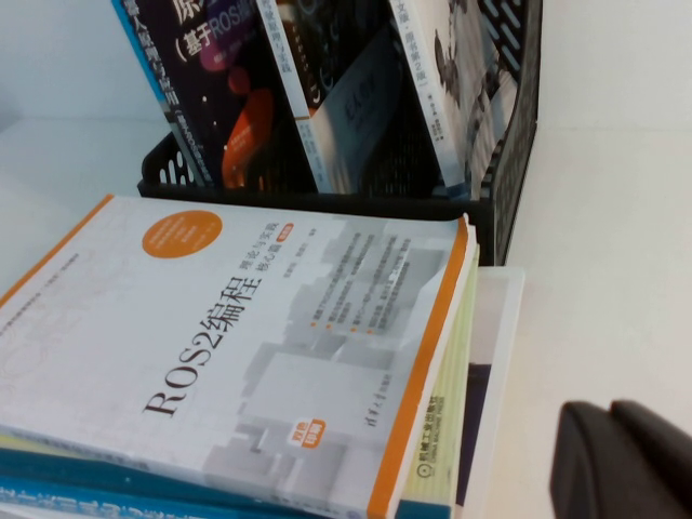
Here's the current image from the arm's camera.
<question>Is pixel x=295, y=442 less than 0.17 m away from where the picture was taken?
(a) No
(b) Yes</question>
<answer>(a) No</answer>
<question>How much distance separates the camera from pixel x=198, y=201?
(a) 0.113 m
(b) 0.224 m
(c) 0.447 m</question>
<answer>(c) 0.447 m</answer>
